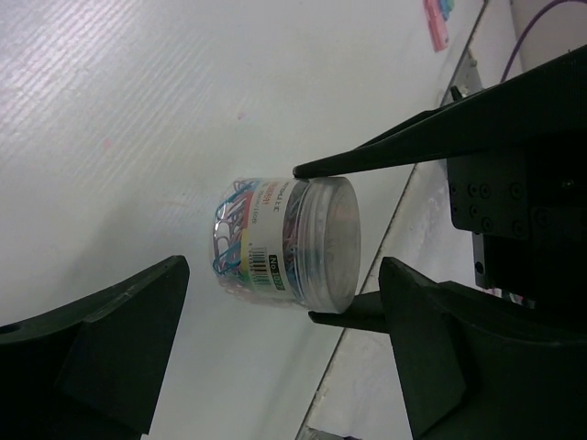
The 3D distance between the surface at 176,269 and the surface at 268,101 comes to 22 cm.
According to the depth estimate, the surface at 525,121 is 10 cm from the camera.
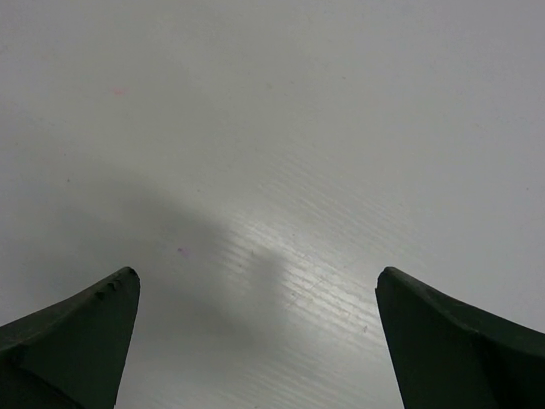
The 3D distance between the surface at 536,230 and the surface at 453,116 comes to 10 cm.
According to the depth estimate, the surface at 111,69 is 25 cm from the camera.
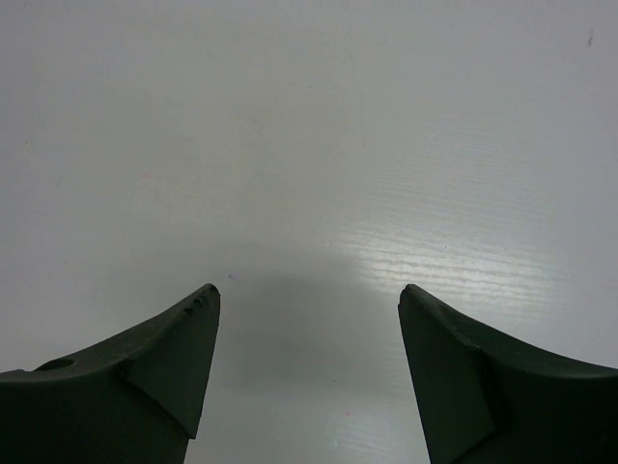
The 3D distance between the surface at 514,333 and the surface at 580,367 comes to 22 cm.
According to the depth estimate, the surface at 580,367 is 7 cm from the camera.
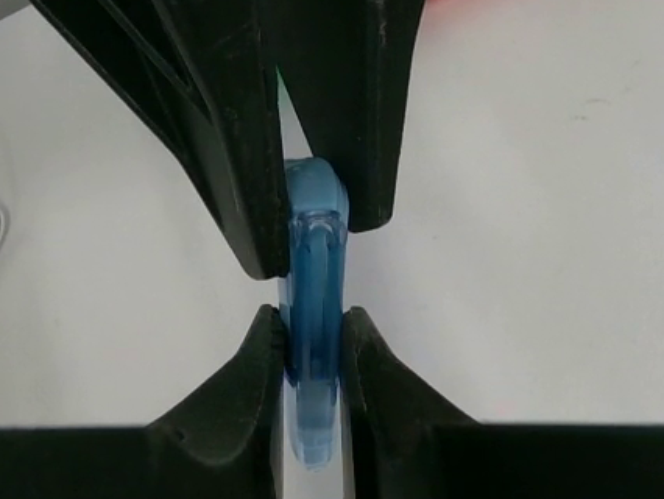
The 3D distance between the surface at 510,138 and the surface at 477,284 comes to 10 cm.
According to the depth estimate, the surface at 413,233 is 38 cm from the camera.
